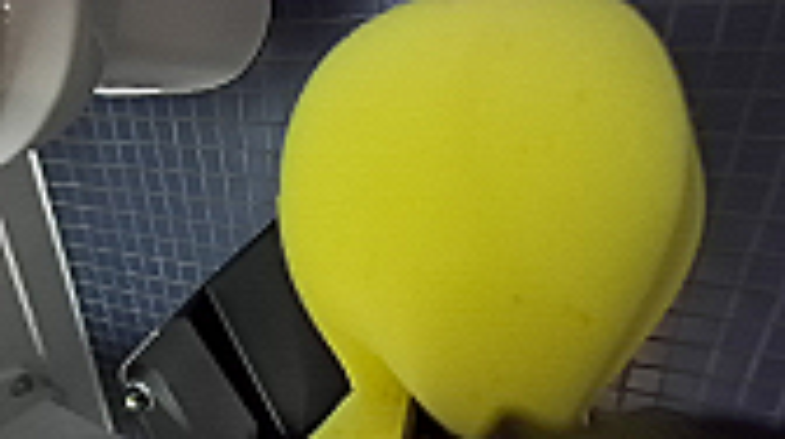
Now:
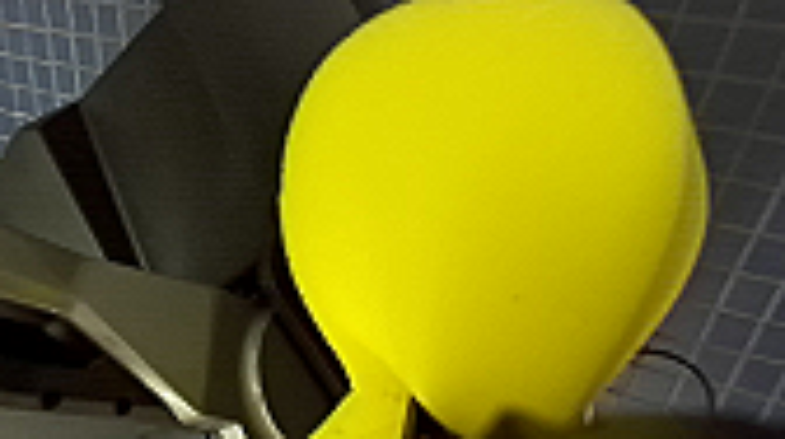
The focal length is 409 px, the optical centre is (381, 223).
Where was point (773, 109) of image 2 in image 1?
[718, 232]
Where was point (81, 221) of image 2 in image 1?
[225, 380]
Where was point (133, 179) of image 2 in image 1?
[255, 346]
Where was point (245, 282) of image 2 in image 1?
hidden
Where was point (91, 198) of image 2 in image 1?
[228, 361]
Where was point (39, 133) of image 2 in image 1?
[189, 321]
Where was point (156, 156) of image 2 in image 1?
[272, 332]
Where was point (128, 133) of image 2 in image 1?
[248, 314]
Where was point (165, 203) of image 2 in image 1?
[282, 363]
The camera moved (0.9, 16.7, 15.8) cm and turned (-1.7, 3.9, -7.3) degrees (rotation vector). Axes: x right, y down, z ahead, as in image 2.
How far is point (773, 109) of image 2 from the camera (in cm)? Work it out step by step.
Same point in image 1: (718, 232)
Lens distortion: small
With the camera's turn undone = (718, 232) rotated by (1.7, -3.9, 7.3) degrees = (670, 259)
Disparity in y = 259 - 109 = 150 px
Pixels from centre = 259 - 223 = 36 px
Depth = (focal length * move down - pixels from centre * move ahead) / disparity = (409 * 16.7 - 36 * 15.8) / 150 = (6830.3 - 568.8) / 150 = 6261.5 / 150 = 41.7 cm
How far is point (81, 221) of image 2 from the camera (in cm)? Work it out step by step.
Same point in image 1: (225, 380)
Lens distortion: small
With the camera's turn undone = (225, 380) rotated by (1.7, -3.9, 7.3) degrees = (176, 348)
Disparity in y = 348 - 221 = 127 px
Pixels from centre = 348 - 223 = 125 px
Depth = (focal length * move down - pixels from centre * move ahead) / disparity = (409 * 16.7 - 125 * 15.8) / 127 = (6830.3 - 1975) / 127 = 4855.3 / 127 = 38.2 cm
